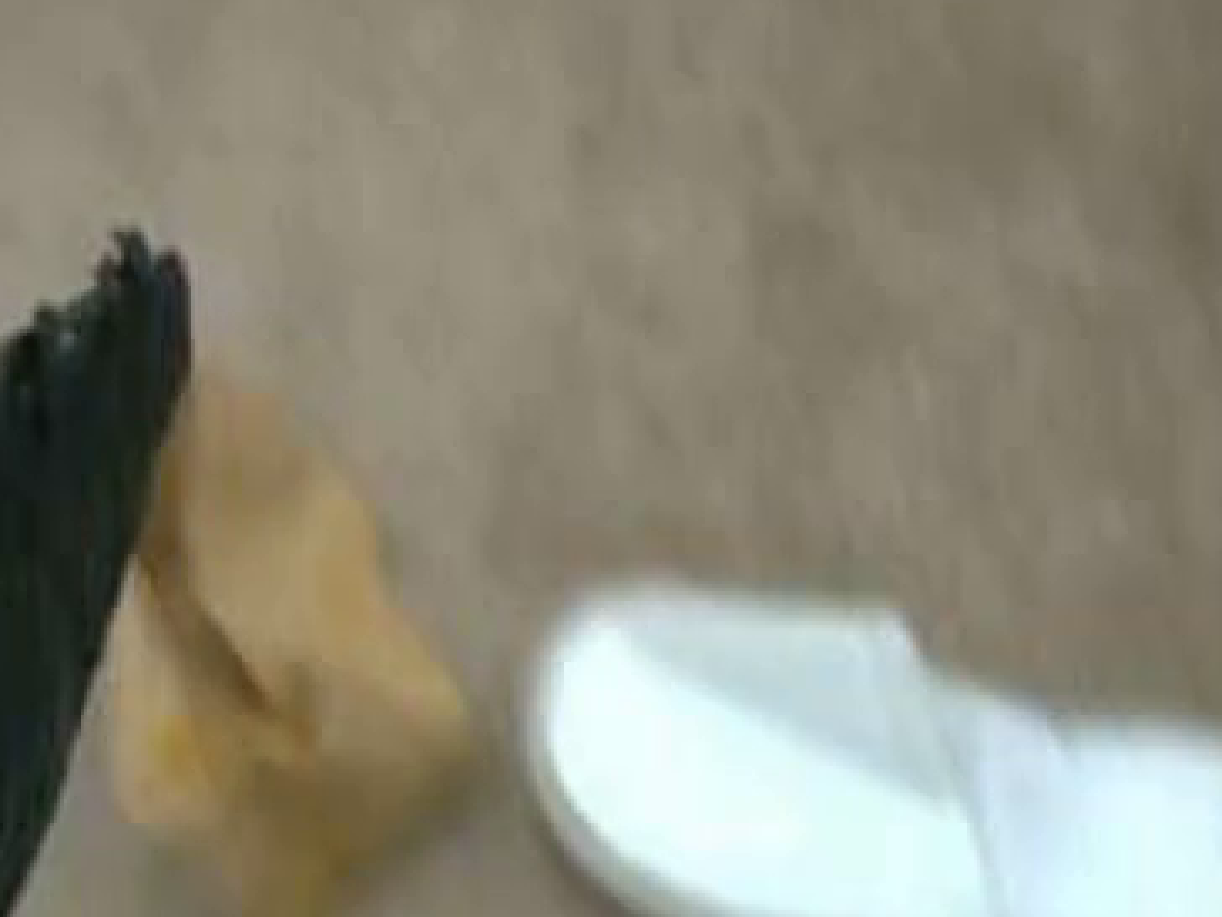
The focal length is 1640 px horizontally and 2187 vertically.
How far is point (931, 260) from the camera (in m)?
0.75
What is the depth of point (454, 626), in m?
0.62
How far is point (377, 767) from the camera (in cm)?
52.6
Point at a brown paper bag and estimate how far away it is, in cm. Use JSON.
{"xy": [273, 680], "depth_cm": 56.6}
